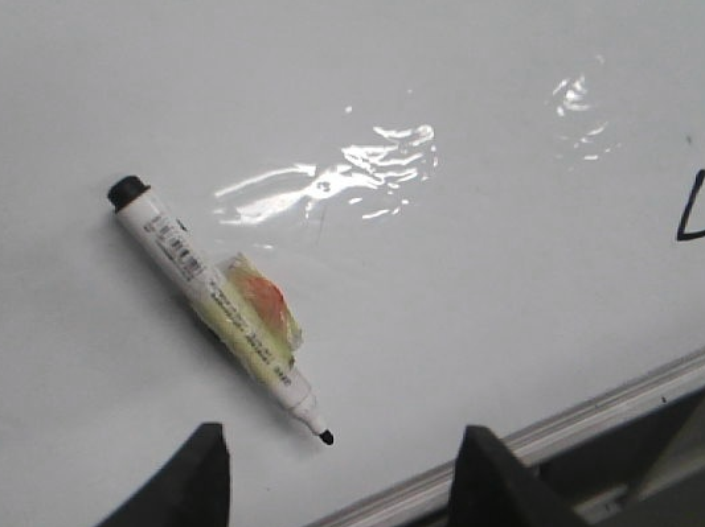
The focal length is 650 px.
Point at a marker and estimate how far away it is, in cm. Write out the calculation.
Location: (216, 299)
Edge pixels: (117, 184), (333, 438)
Apparent span = sqrt((333 - 117)^2 + (438 - 184)^2) = 333 px
Real span: about 13.1 cm
Depth = focal length * real span / apparent span = 650 * 13.1 / 333 = 25.6 cm
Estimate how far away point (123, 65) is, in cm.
24.1
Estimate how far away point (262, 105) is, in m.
0.26
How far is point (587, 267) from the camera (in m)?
0.31
